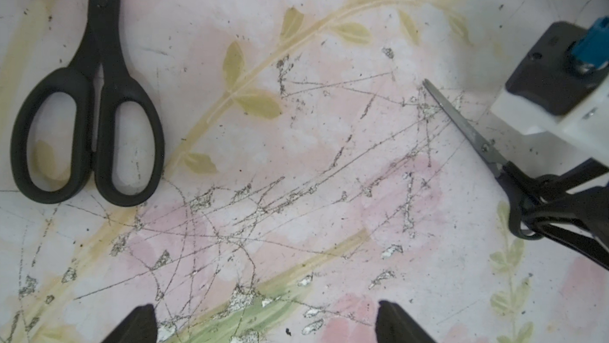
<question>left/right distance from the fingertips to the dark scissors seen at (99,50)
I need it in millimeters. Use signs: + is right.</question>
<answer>-87</answer>
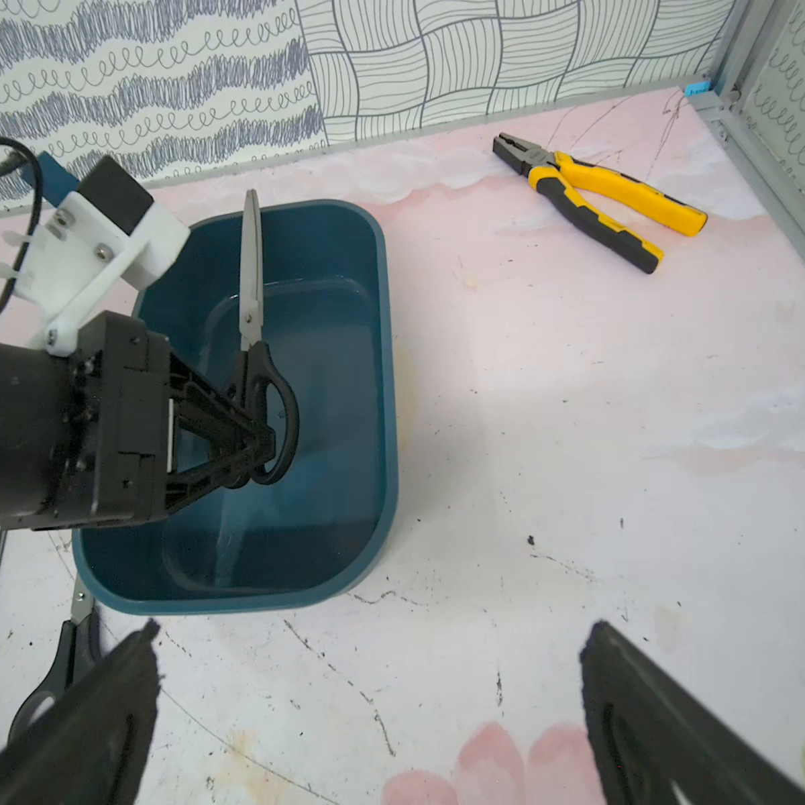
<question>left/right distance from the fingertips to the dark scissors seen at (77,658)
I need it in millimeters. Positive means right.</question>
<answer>-162</answer>
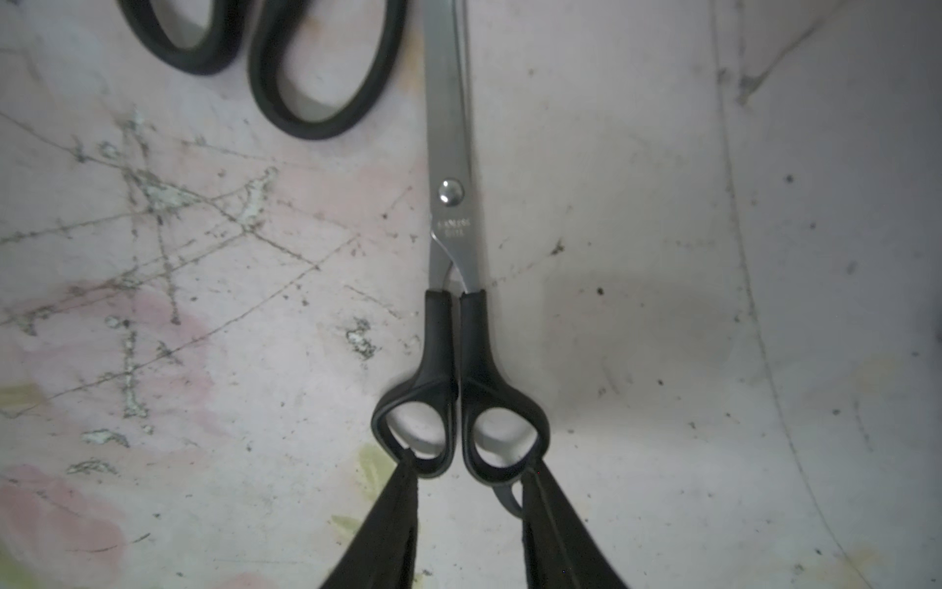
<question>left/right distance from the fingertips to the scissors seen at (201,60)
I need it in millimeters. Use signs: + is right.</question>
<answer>-60</answer>
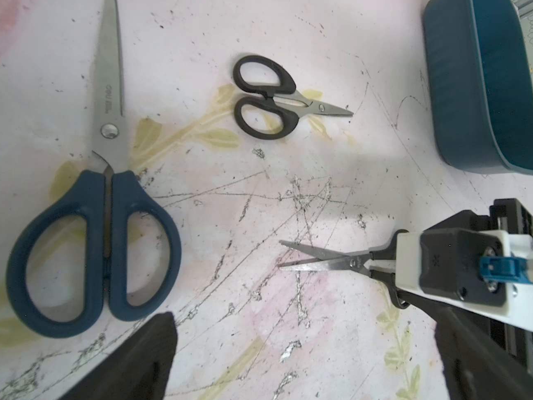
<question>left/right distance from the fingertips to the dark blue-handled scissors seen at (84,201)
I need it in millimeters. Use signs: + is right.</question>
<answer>-105</answer>
